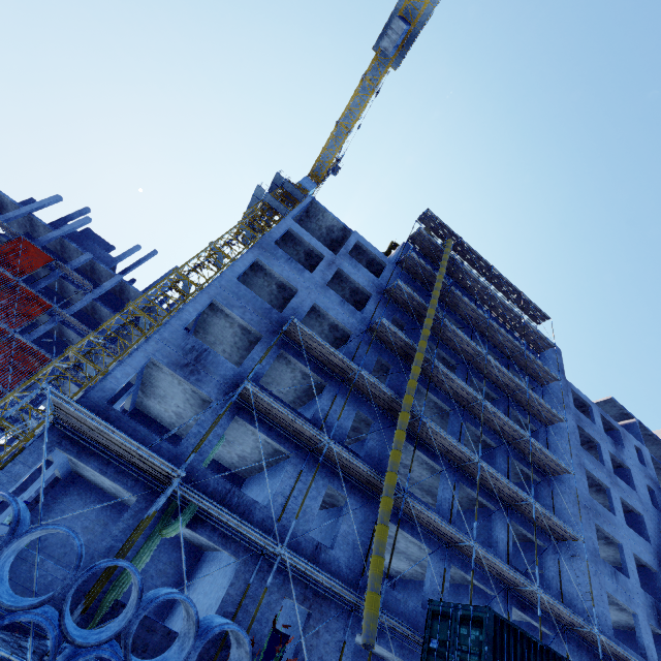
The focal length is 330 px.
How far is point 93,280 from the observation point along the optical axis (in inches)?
1618

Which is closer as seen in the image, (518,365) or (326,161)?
(518,365)

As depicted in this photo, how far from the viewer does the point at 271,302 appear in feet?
68.7

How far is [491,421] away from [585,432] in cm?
1405

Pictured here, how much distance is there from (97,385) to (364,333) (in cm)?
1318

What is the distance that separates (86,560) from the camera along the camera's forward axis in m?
14.9

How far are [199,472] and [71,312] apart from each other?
32618mm

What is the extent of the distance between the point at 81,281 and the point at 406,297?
113 ft

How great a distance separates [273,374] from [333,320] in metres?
4.61

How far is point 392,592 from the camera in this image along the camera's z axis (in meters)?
13.2

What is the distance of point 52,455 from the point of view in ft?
38.9

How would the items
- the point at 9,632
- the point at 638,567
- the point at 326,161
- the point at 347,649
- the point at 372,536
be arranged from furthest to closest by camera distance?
the point at 326,161 > the point at 638,567 > the point at 372,536 > the point at 347,649 > the point at 9,632

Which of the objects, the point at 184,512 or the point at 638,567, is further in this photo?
the point at 638,567

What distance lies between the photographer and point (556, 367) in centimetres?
3114

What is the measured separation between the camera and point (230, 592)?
10.6 meters

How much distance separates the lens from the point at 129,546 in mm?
7449

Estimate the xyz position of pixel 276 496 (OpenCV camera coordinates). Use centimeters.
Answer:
(-209, 638, 1272)

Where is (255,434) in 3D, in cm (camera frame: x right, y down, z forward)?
(-342, 474, 1510)

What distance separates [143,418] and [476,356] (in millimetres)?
21458

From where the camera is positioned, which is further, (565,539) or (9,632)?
(565,539)

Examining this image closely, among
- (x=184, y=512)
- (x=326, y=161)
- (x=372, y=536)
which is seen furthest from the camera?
(x=326, y=161)

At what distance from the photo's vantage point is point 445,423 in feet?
73.2

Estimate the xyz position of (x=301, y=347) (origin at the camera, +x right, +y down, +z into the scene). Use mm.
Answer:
(-1497, 867, 16812)
